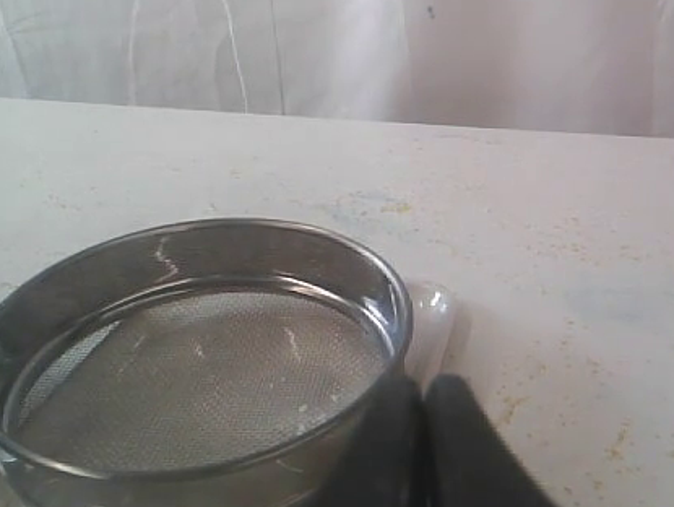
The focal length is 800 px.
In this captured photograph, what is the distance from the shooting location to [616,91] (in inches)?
29.17

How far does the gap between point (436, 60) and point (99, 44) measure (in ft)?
1.343

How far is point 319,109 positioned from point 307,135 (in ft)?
0.408

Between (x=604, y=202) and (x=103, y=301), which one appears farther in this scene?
(x=604, y=202)

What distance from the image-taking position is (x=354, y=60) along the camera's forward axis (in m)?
0.832

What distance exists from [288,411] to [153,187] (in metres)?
0.331

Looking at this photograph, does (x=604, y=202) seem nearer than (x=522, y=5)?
Yes

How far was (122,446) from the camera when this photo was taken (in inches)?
15.76

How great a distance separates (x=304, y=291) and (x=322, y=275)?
0.72 inches

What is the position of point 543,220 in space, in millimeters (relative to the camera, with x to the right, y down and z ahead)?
(150, -24, 572)

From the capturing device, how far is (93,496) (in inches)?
12.78

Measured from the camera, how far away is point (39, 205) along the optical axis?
2.217ft

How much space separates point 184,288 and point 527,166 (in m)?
0.312

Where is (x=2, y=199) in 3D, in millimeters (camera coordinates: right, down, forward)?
(-275, -46, 693)

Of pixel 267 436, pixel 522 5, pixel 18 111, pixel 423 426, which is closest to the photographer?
pixel 423 426

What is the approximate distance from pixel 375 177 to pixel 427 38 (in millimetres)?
205

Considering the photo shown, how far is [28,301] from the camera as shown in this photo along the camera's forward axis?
43.3 cm

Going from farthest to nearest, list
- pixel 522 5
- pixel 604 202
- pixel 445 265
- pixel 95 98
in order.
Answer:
pixel 95 98
pixel 522 5
pixel 604 202
pixel 445 265

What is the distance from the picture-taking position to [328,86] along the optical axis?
0.859 metres

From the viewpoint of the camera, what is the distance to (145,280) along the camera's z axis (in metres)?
0.484

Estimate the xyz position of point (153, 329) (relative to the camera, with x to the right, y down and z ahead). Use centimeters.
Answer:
(-10.6, 4.4, 48.1)

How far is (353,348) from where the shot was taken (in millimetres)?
451

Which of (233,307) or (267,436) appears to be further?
(233,307)
